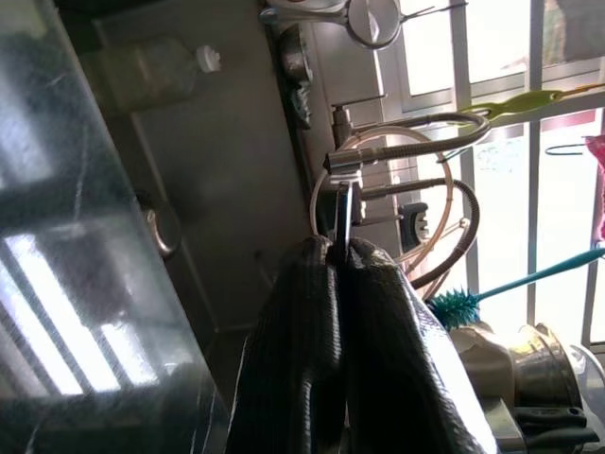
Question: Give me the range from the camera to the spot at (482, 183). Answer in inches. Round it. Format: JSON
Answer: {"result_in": 26}

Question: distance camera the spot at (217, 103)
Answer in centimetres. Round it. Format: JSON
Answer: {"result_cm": 53}

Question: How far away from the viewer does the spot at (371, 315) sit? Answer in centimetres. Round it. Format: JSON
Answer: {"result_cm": 7}

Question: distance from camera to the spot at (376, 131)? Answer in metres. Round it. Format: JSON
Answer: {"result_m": 0.54}

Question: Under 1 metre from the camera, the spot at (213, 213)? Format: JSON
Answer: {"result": true}

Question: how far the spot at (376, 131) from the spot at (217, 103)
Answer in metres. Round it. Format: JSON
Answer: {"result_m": 0.23}

